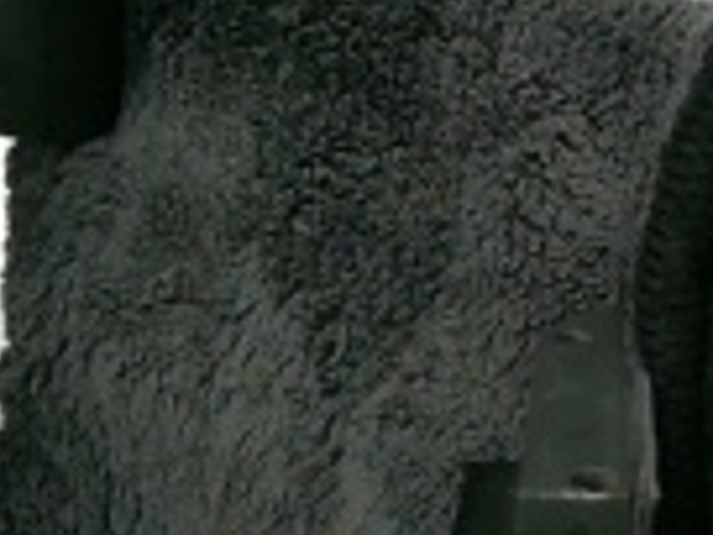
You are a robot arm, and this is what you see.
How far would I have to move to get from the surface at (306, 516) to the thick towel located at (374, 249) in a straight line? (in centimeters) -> 4.0 cm
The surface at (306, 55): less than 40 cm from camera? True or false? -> true
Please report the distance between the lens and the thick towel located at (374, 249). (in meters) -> 0.154 m
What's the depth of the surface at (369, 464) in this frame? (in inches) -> 6.1 in
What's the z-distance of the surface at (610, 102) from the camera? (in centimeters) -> 12.2 cm
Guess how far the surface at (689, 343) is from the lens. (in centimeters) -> 9.3 cm
